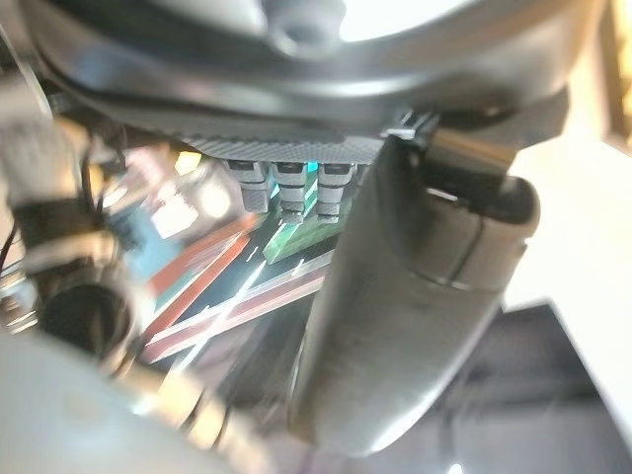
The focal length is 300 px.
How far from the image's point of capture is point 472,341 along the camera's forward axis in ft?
0.21

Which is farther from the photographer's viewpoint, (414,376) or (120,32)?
(414,376)

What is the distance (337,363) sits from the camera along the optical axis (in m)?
0.08

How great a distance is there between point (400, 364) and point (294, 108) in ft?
0.19

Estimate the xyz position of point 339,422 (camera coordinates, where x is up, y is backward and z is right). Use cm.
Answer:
(-4.9, -8.8, 0.3)

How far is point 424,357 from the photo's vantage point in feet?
0.22

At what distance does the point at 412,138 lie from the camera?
5.4cm

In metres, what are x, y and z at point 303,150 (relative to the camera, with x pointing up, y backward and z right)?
(0.026, -0.077, -0.007)

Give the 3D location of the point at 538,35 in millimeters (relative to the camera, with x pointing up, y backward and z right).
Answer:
(29, -39, 28)

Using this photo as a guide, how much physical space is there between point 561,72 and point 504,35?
0.01m

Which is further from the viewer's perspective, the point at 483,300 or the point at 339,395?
the point at 339,395

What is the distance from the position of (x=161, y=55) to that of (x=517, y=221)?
66mm

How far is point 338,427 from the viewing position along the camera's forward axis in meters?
0.09

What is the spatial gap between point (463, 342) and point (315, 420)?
0.182ft

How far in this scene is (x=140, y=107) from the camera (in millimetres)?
62

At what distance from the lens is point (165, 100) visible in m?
0.06

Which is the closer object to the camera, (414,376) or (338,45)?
(338,45)

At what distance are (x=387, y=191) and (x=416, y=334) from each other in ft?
0.10

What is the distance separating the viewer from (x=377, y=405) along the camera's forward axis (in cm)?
7.9

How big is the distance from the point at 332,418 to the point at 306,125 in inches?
3.12

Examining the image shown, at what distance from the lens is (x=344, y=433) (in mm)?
89
